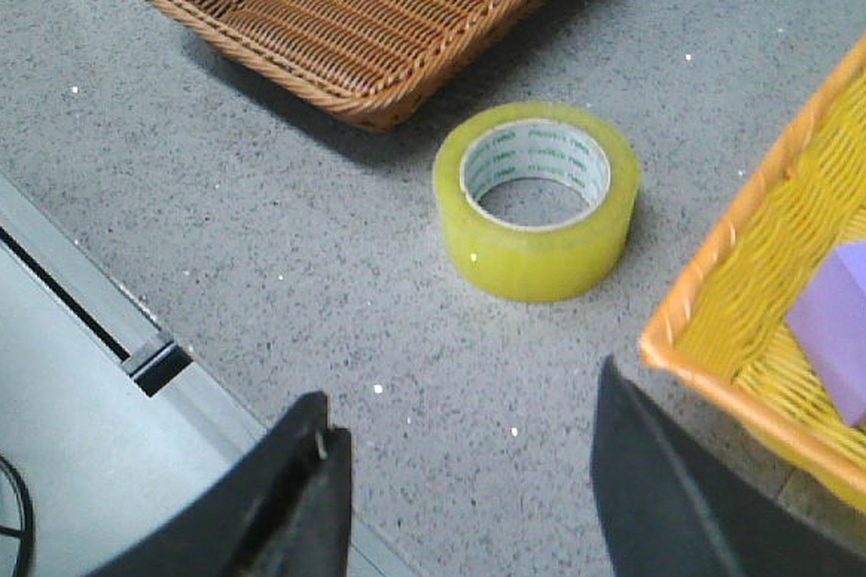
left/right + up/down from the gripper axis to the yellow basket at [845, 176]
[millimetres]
right 212 millimetres, down 39 millimetres

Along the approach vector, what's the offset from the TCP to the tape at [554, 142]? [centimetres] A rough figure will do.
33 centimetres

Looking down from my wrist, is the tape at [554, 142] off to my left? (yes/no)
no

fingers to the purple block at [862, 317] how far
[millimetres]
252 millimetres

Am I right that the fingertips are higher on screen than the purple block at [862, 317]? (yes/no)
no

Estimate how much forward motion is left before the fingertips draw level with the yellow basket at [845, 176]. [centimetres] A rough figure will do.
30 centimetres

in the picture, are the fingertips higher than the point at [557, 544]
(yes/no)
yes

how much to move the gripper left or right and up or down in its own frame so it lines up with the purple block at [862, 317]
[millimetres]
right 165 millimetres, down 66 millimetres

